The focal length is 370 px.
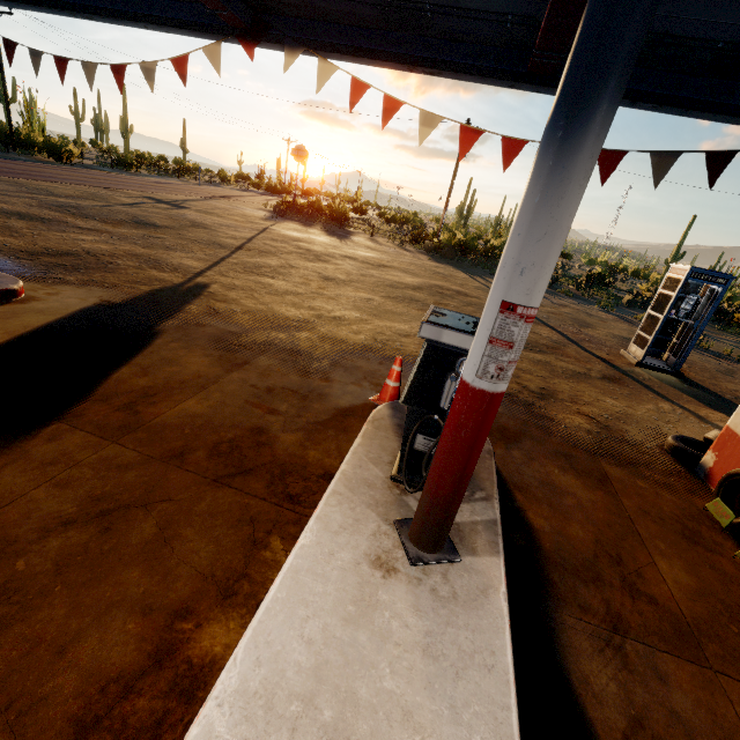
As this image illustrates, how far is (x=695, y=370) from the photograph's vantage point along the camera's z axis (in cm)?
1116

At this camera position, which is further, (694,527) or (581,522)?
(694,527)

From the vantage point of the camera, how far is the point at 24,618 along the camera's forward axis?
2.16 m

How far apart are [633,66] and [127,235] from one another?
12979mm

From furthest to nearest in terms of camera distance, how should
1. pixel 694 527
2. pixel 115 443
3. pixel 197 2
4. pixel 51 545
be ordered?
pixel 197 2 → pixel 694 527 → pixel 115 443 → pixel 51 545

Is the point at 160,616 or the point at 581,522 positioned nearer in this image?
the point at 160,616

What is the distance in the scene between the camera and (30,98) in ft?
220

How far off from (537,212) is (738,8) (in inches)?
115

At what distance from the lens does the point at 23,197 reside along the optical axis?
39.2 feet

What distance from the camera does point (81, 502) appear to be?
2771 millimetres

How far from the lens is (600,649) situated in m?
2.54

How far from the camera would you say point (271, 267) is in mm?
11414

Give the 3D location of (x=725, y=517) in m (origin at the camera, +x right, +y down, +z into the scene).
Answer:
(3.93, 1.63, 4.09)

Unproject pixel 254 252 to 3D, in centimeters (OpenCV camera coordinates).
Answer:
(-403, -411, 1295)

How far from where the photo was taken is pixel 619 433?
19.3ft

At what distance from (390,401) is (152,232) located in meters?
11.6

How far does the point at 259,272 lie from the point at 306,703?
10326 mm

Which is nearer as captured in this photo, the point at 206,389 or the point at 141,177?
the point at 206,389

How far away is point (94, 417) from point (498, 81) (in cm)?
570

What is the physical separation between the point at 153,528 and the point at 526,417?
16.6ft

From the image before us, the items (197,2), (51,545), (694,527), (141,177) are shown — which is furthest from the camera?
(141,177)

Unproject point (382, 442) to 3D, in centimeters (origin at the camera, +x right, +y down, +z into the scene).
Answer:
(13, 77, 392)

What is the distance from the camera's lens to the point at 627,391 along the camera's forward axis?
7949 mm
